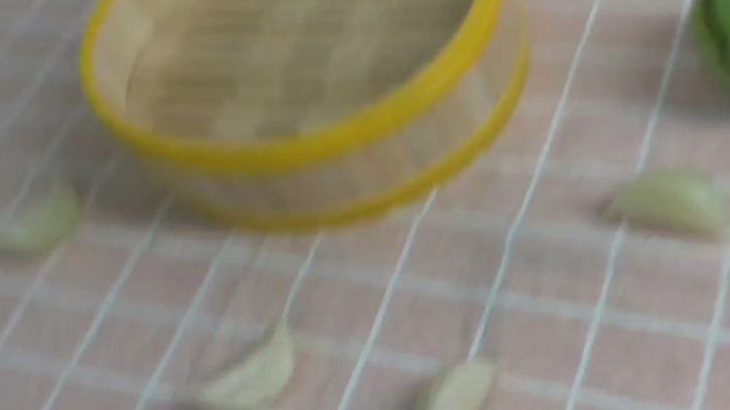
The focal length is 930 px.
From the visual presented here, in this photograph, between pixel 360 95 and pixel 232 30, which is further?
pixel 232 30

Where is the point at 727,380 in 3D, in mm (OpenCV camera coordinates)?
(143, 69, 349)

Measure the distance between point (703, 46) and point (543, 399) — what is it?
16.6cm

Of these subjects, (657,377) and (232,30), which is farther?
(232,30)

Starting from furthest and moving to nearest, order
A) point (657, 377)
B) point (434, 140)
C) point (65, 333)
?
point (65, 333) → point (434, 140) → point (657, 377)

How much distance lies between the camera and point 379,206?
0.447m

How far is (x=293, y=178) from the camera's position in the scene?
0.422m

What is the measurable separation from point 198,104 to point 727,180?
0.271m

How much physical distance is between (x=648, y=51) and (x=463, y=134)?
0.384 ft

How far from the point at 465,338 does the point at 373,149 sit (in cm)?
9.2

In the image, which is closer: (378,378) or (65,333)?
(378,378)

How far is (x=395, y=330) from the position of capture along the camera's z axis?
420 mm

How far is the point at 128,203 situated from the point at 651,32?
298mm

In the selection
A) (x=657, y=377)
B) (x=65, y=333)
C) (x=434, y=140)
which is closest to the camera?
(x=657, y=377)

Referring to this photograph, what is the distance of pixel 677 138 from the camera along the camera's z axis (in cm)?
43.2

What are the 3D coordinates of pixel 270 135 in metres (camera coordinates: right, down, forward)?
(-0.045, -0.033, 0.466)

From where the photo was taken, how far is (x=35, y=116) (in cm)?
61.8

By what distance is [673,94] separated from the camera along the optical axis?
1.476 ft

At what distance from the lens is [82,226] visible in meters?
0.538

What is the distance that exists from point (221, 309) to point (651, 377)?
8.33 inches

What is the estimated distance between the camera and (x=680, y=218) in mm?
399

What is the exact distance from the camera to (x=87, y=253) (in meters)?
0.523

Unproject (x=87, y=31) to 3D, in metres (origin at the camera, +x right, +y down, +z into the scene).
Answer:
(-0.139, -0.087, 0.508)
